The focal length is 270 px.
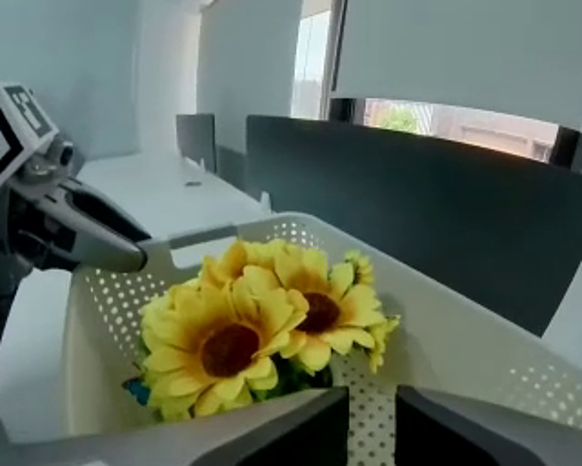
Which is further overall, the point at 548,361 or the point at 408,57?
the point at 408,57

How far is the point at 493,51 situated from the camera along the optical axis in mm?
399

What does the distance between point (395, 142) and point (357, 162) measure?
8.2 centimetres

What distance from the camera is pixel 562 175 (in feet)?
0.584

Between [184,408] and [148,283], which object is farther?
[148,283]

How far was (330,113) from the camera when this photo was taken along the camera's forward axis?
85.5 centimetres

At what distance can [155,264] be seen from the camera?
279mm

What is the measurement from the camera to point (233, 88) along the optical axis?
127.8 cm

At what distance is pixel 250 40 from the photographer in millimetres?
1093

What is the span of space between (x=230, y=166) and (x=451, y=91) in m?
1.139

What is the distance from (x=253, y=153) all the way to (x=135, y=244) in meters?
0.562

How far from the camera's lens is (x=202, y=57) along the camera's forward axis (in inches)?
64.32

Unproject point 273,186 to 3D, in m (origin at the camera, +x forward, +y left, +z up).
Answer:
(0.692, 0.044, 0.114)

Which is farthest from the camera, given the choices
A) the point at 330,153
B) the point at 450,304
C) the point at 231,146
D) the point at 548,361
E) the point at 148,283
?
the point at 231,146

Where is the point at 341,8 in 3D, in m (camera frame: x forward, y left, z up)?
(0.720, -0.110, 0.694)

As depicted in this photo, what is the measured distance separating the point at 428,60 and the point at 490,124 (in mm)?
210

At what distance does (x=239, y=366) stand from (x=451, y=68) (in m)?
0.666

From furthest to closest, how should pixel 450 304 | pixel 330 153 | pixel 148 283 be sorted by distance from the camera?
pixel 330 153 > pixel 148 283 > pixel 450 304

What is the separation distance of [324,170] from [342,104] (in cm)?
49.7

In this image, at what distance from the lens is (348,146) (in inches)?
17.01

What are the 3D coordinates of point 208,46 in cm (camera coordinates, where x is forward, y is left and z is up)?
(153.7, 54.4, 110.0)

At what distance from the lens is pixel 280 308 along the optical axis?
0.473ft

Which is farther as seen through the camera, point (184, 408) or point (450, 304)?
point (450, 304)
